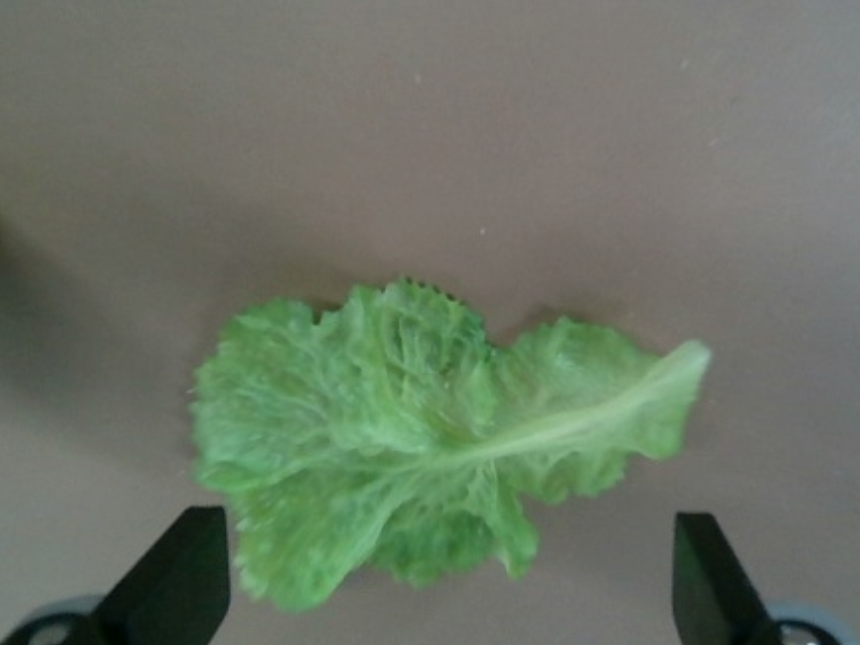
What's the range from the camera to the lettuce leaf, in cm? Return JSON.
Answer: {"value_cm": 24}
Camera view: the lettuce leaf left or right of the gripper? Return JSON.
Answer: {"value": "left"}
